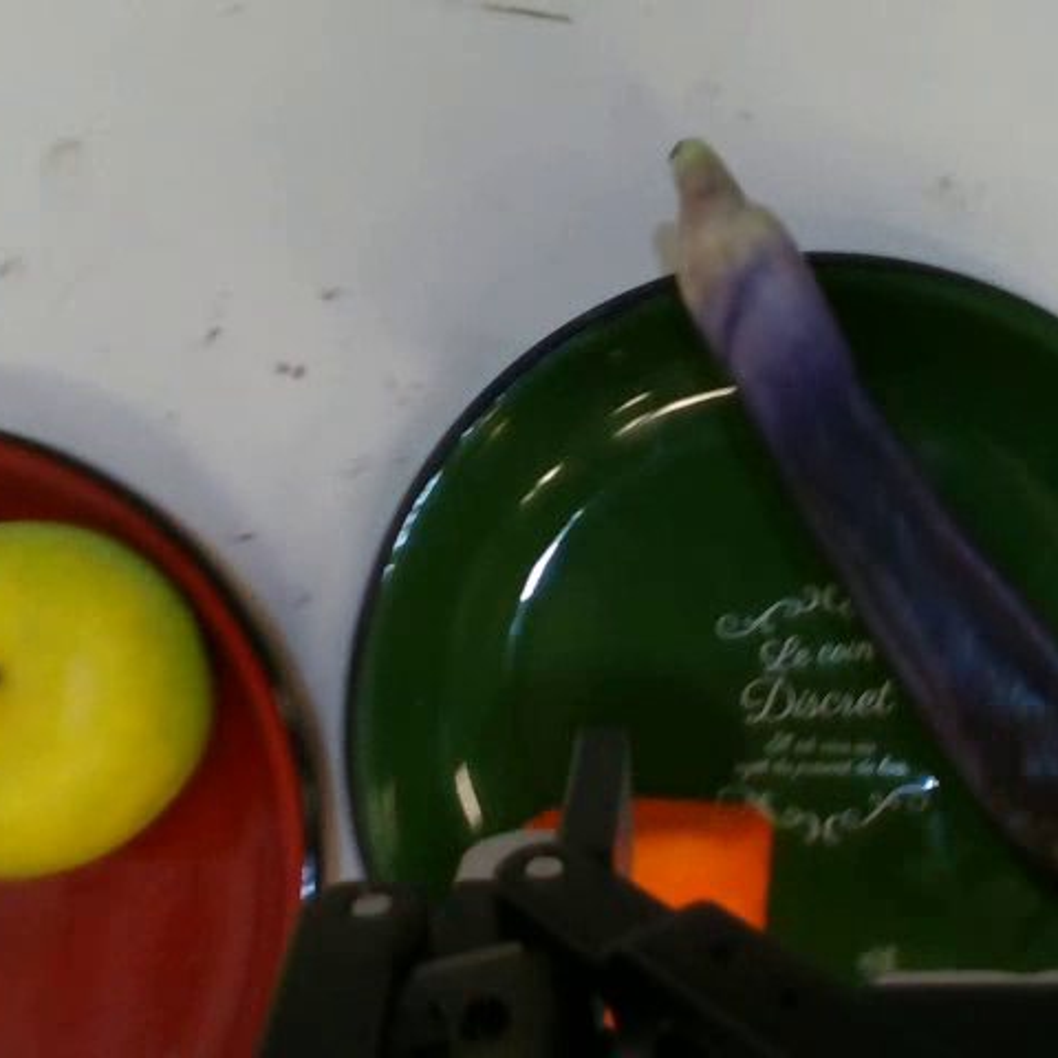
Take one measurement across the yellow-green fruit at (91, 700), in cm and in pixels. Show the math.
Physical size ≈ 7.9 cm
Opposite edges: (91, 530), (91, 860)
Size in pixels = 860 - 530 = 330 px
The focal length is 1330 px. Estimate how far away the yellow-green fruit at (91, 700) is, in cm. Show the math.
Distance from the camera = focal length · physical size / size in pixels = 1330 · 7.9 / 330 = 31.8 cm
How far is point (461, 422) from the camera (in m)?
0.344
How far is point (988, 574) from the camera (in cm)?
32.3
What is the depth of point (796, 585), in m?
0.350
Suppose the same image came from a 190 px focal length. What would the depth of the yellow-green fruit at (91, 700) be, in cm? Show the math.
Distance from the camera = focal length · physical size / size in pixels = 190 · 7.9 / 330 = 4.5 cm
